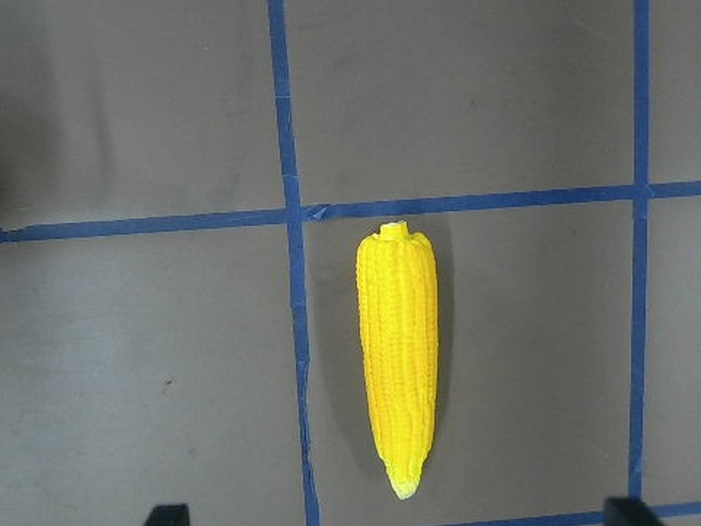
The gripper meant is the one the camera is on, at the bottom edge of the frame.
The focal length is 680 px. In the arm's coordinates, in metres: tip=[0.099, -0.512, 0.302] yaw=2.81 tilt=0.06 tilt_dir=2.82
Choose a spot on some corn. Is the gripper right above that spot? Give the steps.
Corn: pixel (395, 270)
Spot straight below the gripper: (336, 310)
Offset right in the picture ≈ 0.036 m
Offset up in the picture ≈ 0.031 m
Picture right, in the arm's axes = (cos(yaw), sin(yaw)) = (cos(2.81), sin(2.81)) = (-0.946, 0.326)
Picture up, in the arm's axes = (-sin(yaw), cos(yaw)) = (-0.326, -0.946)
Move = offset right · picture right + offset up · picture up = 0.036 · (-0.946, 0.326) + 0.031 · (-0.326, -0.946) = (-0.044, -0.018) m
New position = tip + move = (0.099, -0.512) + (-0.044, -0.018) = (0.055, -0.530) m
Distance to move = √((-0.044)² + (-0.018)²) = 0.048 m
Lined up (within 0.02 m)? 0.048 ≥ 0.02, so no
